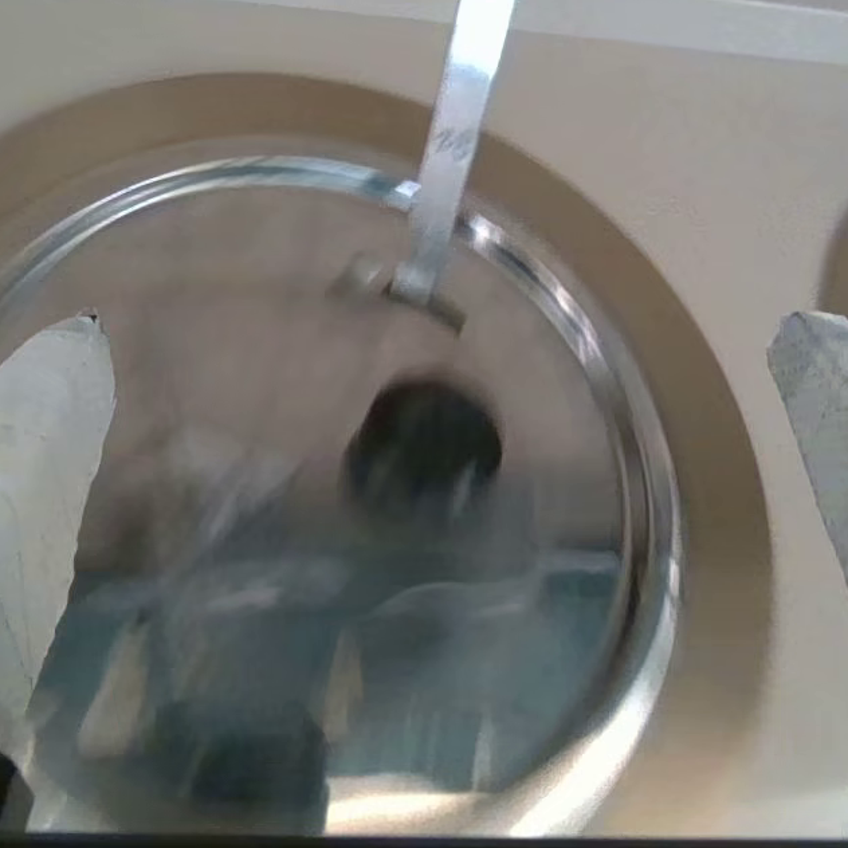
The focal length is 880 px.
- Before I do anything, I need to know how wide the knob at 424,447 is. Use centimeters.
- 4.6 centimeters
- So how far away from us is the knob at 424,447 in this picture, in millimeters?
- 287 millimeters
